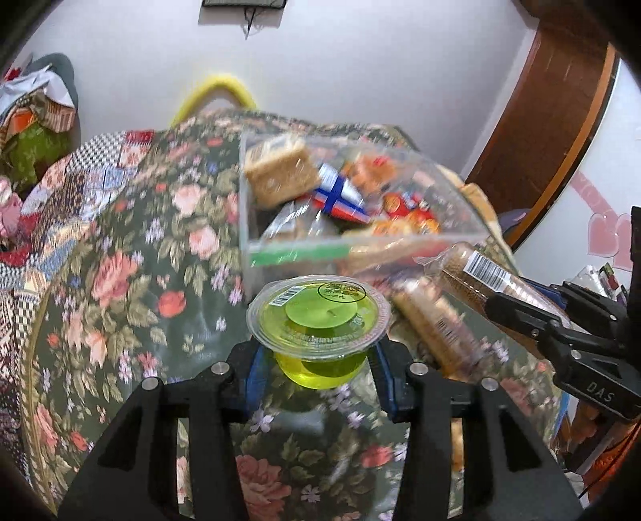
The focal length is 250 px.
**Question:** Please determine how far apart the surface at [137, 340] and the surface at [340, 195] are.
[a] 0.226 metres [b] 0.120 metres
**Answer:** [a] 0.226 metres

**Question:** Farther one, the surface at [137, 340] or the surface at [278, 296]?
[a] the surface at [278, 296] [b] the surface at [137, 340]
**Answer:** [b] the surface at [137, 340]

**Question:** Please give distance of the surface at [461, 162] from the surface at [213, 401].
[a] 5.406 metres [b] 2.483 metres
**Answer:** [b] 2.483 metres

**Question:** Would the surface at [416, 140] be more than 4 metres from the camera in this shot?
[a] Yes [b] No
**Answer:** [b] No

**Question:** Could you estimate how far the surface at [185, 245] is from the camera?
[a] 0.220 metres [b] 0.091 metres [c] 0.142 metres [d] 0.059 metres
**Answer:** [a] 0.220 metres

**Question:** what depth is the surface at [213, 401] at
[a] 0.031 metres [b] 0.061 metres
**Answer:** [b] 0.061 metres

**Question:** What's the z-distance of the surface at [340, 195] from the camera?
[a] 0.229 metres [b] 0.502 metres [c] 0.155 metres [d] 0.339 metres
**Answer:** [a] 0.229 metres

